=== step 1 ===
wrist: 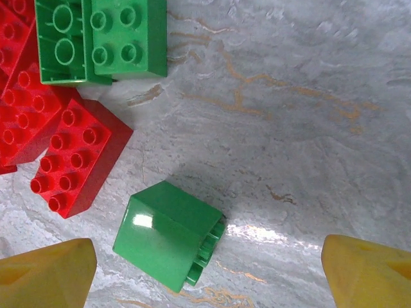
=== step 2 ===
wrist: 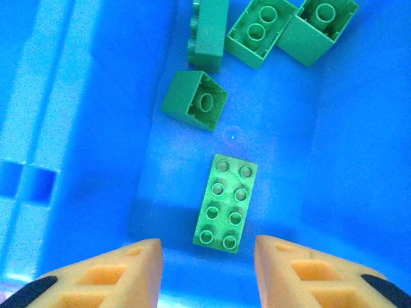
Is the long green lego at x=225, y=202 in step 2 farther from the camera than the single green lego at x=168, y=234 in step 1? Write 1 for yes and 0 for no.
1
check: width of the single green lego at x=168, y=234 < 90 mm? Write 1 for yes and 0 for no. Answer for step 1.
1
